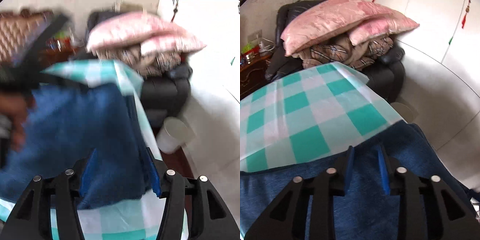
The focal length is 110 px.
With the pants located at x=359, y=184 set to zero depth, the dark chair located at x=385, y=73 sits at 57 cm.
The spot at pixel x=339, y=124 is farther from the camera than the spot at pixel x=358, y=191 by 10 cm.
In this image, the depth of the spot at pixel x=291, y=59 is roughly 39 cm.
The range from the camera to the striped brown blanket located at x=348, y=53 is 51 cm.
